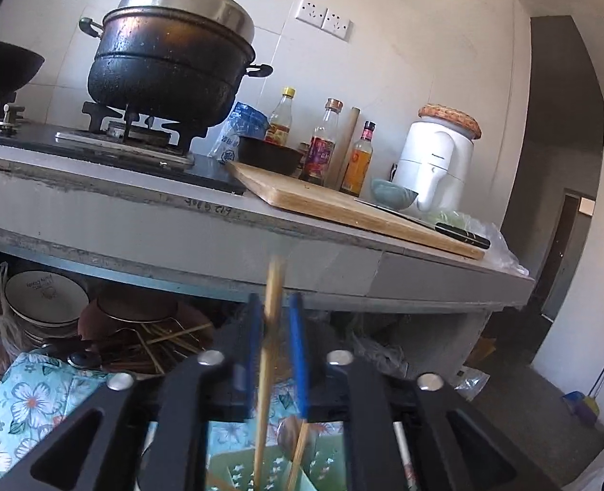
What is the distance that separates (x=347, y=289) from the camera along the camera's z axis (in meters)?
0.311

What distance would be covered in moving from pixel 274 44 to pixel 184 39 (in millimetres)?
475

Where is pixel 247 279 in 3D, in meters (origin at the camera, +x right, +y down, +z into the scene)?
(-0.049, 0.031, 0.262)

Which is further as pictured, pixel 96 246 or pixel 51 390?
pixel 51 390

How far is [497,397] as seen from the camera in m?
1.354

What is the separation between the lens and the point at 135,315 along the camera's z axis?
0.462 m

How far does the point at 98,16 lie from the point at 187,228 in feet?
2.539

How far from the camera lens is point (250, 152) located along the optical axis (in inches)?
22.90

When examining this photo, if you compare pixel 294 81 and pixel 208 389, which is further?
pixel 294 81

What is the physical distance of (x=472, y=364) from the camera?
93.3 centimetres

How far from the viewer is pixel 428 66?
34.09 inches

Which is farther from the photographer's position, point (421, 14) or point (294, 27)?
point (421, 14)

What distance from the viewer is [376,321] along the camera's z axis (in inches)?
27.11

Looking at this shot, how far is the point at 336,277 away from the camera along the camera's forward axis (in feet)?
0.984

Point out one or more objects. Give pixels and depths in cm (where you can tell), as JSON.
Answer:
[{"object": "cutting board", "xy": [351, 212], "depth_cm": 31.5}, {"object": "big black pot", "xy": [169, 49], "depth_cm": 29.4}, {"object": "wooden chopstick", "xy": [263, 394]}, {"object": "grey counter", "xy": [177, 217], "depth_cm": 22.0}]

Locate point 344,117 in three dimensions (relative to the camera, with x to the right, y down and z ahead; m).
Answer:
(0.133, -0.377, 0.813)

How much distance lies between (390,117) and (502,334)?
9.034 feet

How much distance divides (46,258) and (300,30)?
829mm
